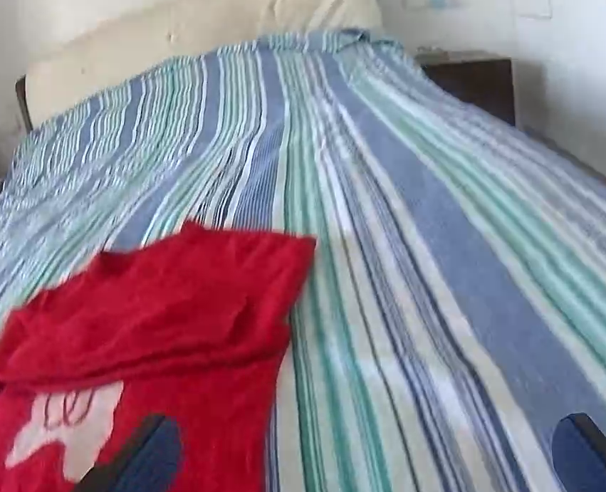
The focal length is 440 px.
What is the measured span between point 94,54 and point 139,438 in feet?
6.499

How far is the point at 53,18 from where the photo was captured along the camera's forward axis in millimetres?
1692

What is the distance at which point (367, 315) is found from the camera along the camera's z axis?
13.47 inches

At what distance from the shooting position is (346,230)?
0.458 meters

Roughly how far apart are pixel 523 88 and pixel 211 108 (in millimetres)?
1424

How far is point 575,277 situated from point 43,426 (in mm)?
468

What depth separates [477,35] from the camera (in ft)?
5.719

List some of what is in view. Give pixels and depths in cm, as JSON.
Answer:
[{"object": "bare bedspread", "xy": [501, 299], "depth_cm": 31.1}, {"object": "dark nightstand", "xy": [472, 82], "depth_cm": 151.6}, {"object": "sweater", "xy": [123, 406], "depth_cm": 31.0}, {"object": "cream headboard", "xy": [216, 21], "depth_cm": 157.4}]

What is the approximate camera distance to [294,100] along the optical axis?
1.222 meters

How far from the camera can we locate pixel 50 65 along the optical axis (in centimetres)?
167.8

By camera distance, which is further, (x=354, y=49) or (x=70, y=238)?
(x=354, y=49)

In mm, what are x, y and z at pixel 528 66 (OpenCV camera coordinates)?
(982, -842, 1684)

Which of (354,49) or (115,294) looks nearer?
(115,294)

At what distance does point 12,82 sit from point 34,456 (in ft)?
7.510

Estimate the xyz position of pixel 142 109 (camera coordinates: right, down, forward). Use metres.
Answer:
(-0.591, -0.501, 1.480)

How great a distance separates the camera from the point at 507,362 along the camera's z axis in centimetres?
26.0

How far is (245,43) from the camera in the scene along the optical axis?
1.567 metres

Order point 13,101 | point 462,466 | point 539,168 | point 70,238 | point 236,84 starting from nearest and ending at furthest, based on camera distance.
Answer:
point 462,466
point 539,168
point 70,238
point 236,84
point 13,101
